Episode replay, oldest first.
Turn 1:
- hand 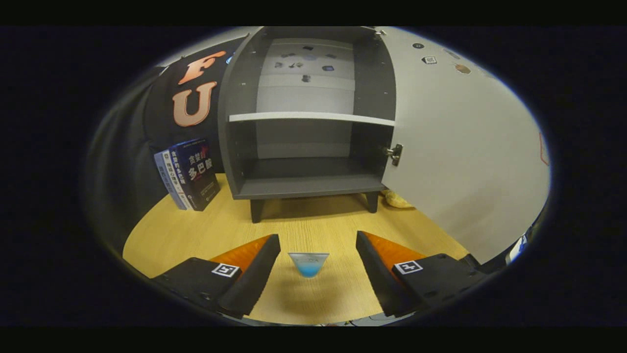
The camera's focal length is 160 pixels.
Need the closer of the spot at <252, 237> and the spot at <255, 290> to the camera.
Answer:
the spot at <255, 290>
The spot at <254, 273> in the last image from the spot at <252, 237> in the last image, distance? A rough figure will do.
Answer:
0.32 m
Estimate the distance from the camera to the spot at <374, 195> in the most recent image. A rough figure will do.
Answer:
0.46 m
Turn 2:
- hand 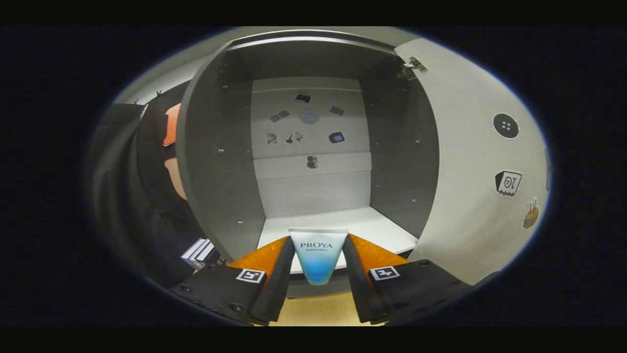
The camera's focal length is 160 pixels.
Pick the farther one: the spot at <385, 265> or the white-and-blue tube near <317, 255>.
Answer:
the white-and-blue tube near <317, 255>
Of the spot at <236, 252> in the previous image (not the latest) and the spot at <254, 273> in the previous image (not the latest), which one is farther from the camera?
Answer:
the spot at <236, 252> in the previous image (not the latest)
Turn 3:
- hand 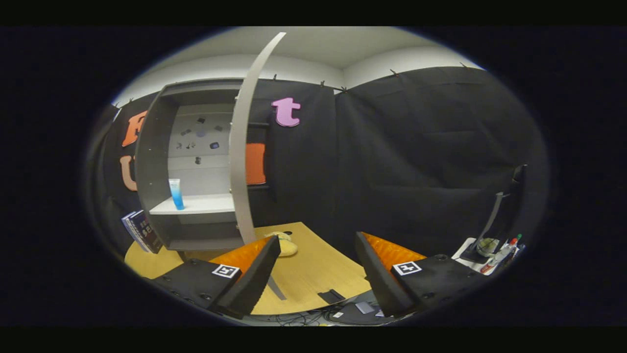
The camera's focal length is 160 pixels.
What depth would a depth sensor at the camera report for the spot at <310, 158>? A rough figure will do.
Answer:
1.12 m
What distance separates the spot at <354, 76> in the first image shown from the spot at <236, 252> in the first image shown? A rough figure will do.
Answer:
0.71 m
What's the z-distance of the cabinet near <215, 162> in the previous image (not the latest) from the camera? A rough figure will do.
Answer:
0.21 m
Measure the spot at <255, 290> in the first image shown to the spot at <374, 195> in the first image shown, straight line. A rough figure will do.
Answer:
0.44 m
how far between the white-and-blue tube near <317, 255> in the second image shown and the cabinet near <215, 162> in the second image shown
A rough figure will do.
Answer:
0.20 m
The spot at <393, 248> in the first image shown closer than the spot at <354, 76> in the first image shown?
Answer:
yes
